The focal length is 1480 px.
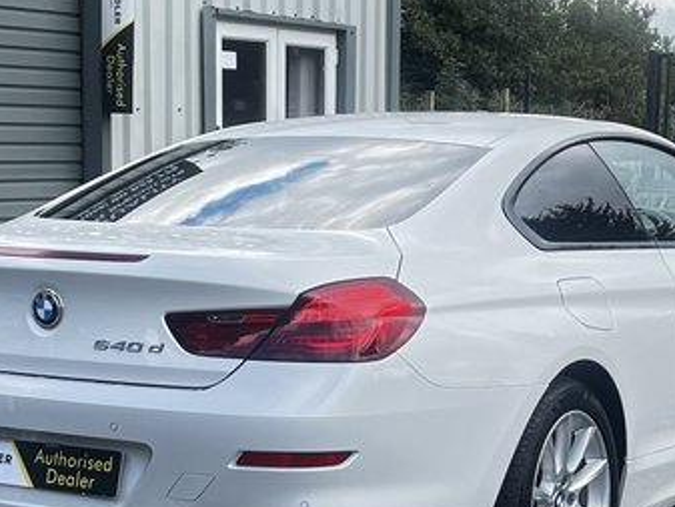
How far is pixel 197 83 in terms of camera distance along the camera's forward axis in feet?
36.2

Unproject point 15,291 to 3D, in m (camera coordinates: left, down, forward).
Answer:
(0.84, 0.10, 3.87)

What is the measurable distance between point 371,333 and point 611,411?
1.18 meters

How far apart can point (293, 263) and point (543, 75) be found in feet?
193

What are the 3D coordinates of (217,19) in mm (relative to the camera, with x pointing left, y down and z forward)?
(897, -1749, 11130)

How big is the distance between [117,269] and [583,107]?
67.4 metres

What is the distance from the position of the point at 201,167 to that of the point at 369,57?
824 centimetres

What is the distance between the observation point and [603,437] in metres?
4.37

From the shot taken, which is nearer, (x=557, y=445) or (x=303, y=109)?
(x=557, y=445)

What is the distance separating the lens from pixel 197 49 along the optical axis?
11.0m

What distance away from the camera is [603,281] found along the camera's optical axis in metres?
4.46

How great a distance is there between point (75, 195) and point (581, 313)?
69.0 inches

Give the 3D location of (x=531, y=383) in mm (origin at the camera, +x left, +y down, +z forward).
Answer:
(-528, 353, 3994)

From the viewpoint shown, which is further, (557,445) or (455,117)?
(455,117)

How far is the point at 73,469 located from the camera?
372cm

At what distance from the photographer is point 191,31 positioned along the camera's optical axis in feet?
35.9

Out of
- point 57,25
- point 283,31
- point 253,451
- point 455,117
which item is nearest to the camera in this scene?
point 253,451

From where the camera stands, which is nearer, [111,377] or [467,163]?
[111,377]

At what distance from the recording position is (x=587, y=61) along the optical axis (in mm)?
74791

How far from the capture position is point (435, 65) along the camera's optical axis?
171 ft

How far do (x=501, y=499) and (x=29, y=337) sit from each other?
1317mm

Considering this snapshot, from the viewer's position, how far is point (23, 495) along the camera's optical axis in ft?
12.4

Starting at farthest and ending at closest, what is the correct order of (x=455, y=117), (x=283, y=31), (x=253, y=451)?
1. (x=283, y=31)
2. (x=455, y=117)
3. (x=253, y=451)
